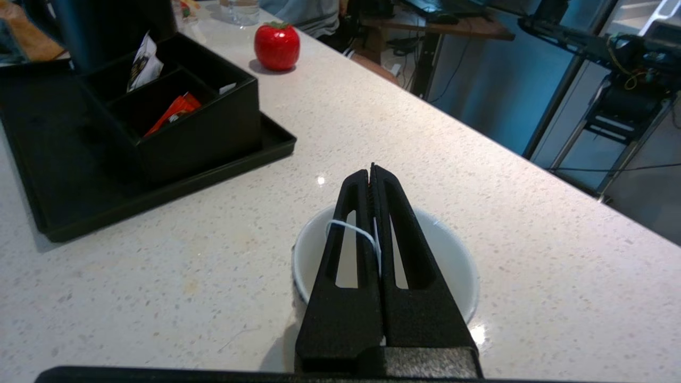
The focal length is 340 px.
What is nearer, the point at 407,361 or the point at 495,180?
the point at 407,361

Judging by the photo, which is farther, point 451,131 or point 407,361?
point 451,131

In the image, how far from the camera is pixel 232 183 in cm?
34.9

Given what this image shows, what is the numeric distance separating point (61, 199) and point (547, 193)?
48.3 centimetres

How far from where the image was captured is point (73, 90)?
45.5 cm

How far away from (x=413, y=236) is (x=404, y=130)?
0.378 metres

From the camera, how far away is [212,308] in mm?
246

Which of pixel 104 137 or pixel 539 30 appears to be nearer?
pixel 104 137

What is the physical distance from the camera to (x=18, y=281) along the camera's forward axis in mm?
246

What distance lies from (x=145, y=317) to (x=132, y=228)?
3.58 inches

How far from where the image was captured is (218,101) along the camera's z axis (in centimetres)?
30.6

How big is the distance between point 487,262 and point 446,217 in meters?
0.059

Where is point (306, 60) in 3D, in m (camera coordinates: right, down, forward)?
(-0.063, -0.234, 0.617)

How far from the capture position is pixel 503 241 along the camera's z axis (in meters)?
0.318

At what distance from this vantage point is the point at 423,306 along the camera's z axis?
7.6cm

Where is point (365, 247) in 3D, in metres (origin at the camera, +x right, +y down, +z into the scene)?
(0.007, 0.015, 0.093)

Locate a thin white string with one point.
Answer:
(365, 233)

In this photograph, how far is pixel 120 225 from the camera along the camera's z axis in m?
0.295
